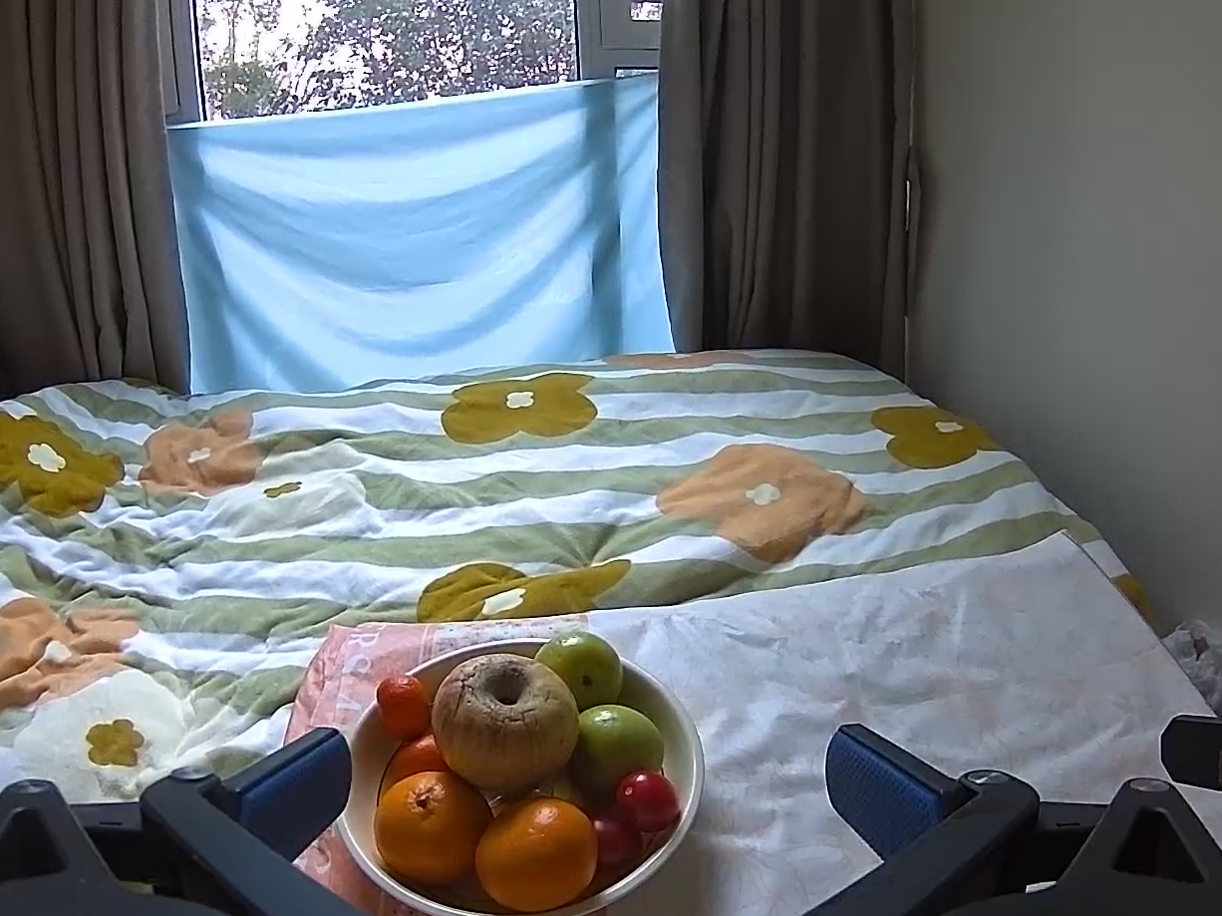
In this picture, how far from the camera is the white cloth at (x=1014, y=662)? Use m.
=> 0.466 m
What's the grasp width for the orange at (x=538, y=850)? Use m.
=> 0.054 m
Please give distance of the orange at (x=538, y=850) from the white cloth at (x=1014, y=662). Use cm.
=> 36.5 cm
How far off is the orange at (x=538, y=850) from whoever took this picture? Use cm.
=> 31.1 cm
